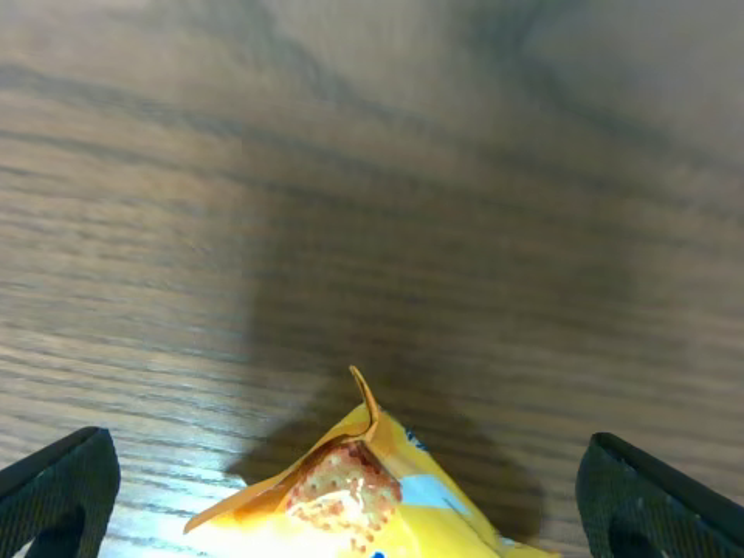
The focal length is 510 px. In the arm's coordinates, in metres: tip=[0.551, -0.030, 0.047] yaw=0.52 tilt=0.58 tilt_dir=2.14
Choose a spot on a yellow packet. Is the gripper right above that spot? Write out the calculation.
Yellow packet: pixel (366, 502)
Spot straight below the gripper: (344, 430)
Error right in the image ≈ 0.006 m
Error up in the image ≈ -0.016 m
Image right, in the arm's axes = (cos(yaw), sin(yaw)) = (cos(0.52), sin(0.52)) = (0.868, 0.497)
Image up, in the arm's axes = (-sin(yaw), cos(yaw)) = (-0.497, 0.868)
Move = error right × image right + error up × image up = 0.006 × (0.868, 0.497) + (-0.016) × (-0.497, 0.868) = (0.013, -0.011) m
Target = tip + move = (0.551, -0.030) + (0.013, -0.011) = (0.564, -0.041) m
Distance to move = √(0.013² + (-0.011)²) = 0.017 m
Lined up (within 0.02 m)? 0.017 < 0.02, so yes
